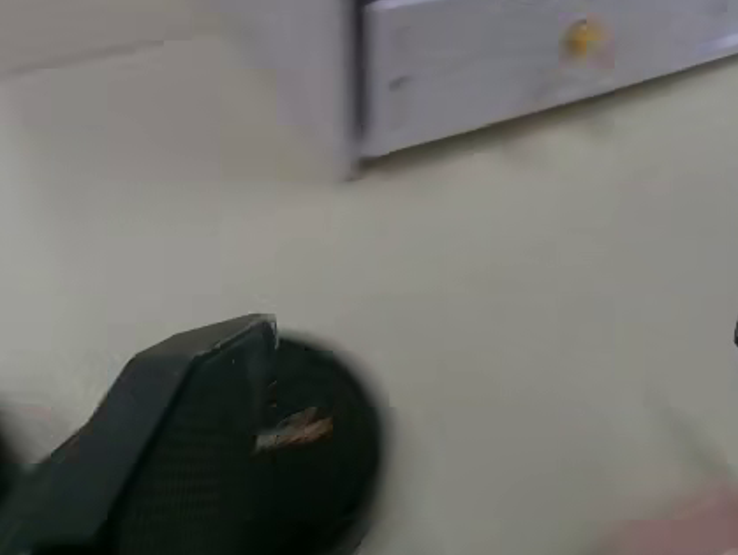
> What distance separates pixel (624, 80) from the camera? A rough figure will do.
Maybe 24 centimetres.
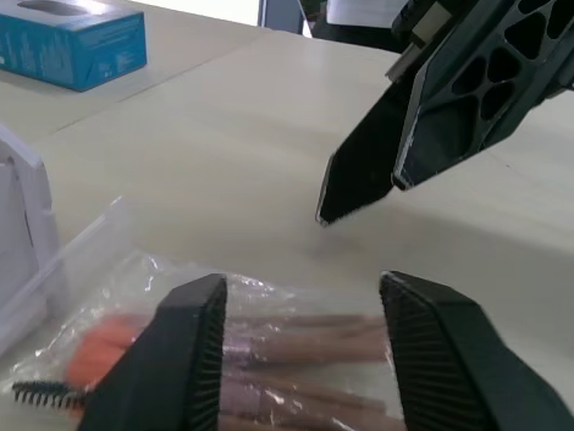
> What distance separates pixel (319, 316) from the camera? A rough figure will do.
Maybe 19 centimetres.
